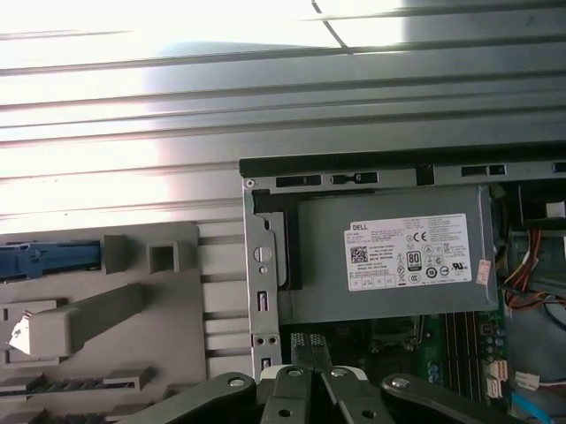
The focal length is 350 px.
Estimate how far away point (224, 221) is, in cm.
37.4
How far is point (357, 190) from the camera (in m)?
0.210
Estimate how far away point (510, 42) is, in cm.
38.6
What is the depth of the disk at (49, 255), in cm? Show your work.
Physical span ≈ 2.4 cm
Opposite edges: (48, 242), (51, 273)
Span in the image = √((51 − 48)² + (273 − 242)²) = 31 px
Distance = focal length × physical span / span in the image = 350 × 2.4 / 31 = 27.1 cm
